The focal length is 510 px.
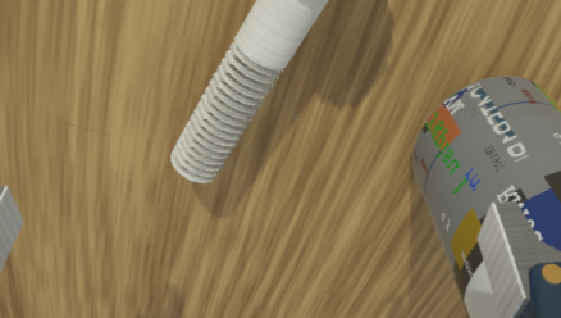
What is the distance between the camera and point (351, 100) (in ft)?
0.689

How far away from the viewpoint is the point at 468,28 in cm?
19.2

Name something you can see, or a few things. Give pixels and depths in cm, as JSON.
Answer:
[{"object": "bolt", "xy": [283, 16], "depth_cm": 15.0}, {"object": "can", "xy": [552, 189], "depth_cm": 14.9}]

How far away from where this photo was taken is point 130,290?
0.281 meters

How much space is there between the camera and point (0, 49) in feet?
0.606

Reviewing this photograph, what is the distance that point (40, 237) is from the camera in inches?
9.92
